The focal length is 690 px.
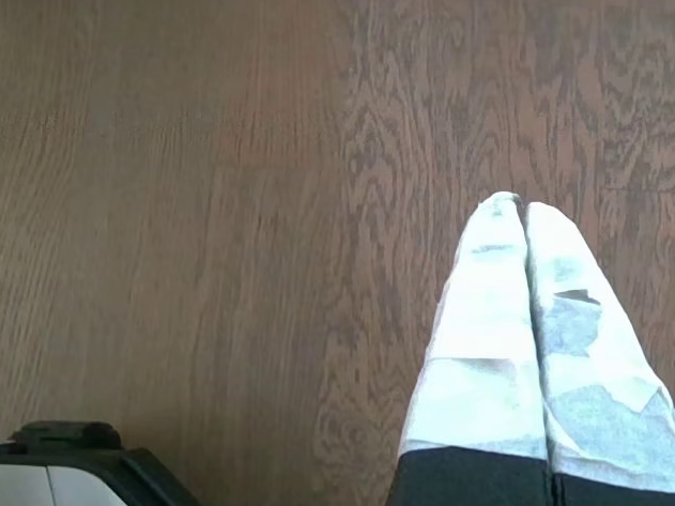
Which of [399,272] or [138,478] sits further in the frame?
[399,272]

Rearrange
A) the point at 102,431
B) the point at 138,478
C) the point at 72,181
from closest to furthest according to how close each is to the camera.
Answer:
the point at 138,478 → the point at 102,431 → the point at 72,181

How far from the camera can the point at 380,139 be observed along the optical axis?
0.721 metres

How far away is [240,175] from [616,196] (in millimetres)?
389

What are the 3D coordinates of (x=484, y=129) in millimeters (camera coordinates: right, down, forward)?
(154, -129, 705)

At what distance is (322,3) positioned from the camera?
2.479 ft

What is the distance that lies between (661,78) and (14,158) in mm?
683

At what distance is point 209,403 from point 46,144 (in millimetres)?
321

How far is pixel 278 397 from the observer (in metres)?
0.694

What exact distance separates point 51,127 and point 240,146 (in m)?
0.199

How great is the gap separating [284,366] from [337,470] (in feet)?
0.373

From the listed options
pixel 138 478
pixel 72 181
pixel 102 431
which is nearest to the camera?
pixel 138 478

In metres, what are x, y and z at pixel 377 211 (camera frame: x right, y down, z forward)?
(0.043, -0.043, 0.710)

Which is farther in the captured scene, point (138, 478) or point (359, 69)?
point (359, 69)

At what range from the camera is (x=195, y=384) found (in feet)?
2.327

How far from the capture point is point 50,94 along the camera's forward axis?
2.574 ft

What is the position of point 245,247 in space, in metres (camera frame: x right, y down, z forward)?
(-0.089, -0.005, 0.725)

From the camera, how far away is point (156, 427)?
0.708 metres

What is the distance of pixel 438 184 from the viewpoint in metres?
0.704

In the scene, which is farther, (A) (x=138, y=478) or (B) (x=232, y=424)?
(B) (x=232, y=424)

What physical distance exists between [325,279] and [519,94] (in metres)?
0.279

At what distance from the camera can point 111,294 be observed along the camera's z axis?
73.8 centimetres

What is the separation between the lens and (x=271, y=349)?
70.4cm
